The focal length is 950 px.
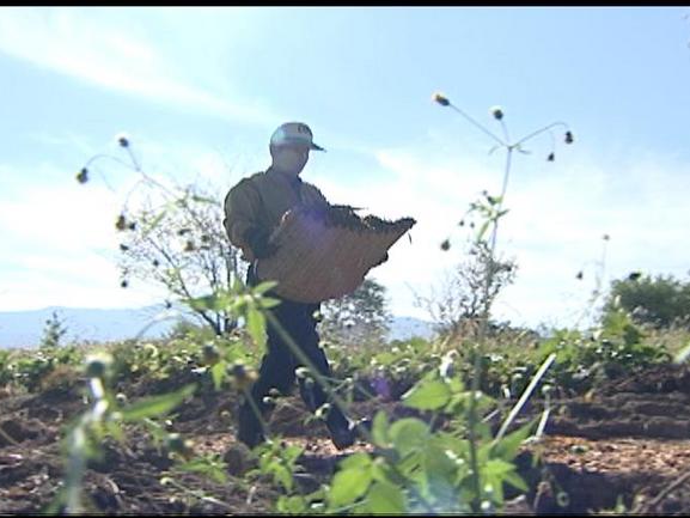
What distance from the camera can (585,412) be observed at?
4.11 metres

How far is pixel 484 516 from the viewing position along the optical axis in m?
1.86

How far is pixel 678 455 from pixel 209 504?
159cm

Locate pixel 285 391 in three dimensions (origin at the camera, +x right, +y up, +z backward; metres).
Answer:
(-0.26, -0.58, -4.13)

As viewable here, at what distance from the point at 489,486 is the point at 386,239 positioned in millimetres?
2043

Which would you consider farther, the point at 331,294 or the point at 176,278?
the point at 331,294

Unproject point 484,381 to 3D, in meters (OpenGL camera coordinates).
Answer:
(0.70, -0.61, -4.77)

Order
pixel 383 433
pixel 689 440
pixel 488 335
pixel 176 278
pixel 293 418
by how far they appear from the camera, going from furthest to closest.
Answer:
pixel 488 335 > pixel 293 418 > pixel 689 440 > pixel 176 278 > pixel 383 433

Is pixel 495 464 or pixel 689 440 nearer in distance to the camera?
pixel 495 464

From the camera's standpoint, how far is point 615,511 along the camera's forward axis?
91.9 inches

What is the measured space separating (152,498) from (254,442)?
0.94 meters

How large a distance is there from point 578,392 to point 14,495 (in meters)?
2.71

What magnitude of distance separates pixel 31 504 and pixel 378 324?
4902 millimetres

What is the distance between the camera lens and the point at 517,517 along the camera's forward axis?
219cm

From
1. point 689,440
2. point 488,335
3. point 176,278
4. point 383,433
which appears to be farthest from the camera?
point 488,335

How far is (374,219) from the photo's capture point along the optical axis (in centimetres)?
385

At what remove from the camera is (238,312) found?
203cm

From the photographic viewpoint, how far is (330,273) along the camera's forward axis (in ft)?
12.8

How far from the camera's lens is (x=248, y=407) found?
151 inches

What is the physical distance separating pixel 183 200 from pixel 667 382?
9.43 feet

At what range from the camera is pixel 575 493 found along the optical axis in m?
2.83

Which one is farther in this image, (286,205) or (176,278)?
(286,205)

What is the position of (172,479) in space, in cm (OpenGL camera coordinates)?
(-54, -69, -297)
